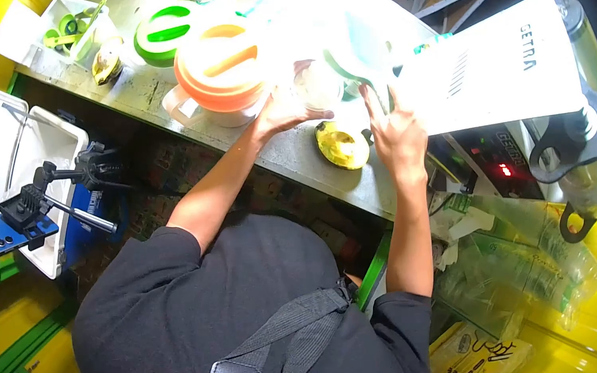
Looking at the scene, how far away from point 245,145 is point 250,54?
154 mm

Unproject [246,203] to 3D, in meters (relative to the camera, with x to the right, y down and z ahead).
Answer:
(-0.305, 0.099, 1.415)

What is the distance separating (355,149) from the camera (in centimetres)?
50.7

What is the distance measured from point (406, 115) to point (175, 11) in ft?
1.352

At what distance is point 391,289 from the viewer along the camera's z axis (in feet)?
1.220

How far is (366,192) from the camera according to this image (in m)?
0.559

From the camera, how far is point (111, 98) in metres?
0.411

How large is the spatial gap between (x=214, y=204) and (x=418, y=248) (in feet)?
1.066

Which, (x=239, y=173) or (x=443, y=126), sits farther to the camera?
(x=239, y=173)

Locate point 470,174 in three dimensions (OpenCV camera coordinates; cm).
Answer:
(35.8, -2.4, 41.8)

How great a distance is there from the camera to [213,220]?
0.388m

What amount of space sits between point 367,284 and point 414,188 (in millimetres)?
418

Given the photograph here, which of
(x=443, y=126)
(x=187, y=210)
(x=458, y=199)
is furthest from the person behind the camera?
(x=458, y=199)

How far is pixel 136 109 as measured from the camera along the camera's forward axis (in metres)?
0.434

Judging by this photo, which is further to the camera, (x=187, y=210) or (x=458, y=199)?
(x=458, y=199)

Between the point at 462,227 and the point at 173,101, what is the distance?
1.963 feet

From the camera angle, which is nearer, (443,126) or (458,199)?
(443,126)

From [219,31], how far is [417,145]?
0.990ft

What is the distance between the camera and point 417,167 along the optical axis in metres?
0.303

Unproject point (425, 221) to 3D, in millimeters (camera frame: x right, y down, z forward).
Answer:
(184, 50, 320)

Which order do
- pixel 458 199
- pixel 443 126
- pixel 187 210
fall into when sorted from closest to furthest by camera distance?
pixel 443 126 < pixel 187 210 < pixel 458 199

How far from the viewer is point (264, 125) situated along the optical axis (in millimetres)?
389

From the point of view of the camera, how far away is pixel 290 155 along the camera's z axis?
517mm
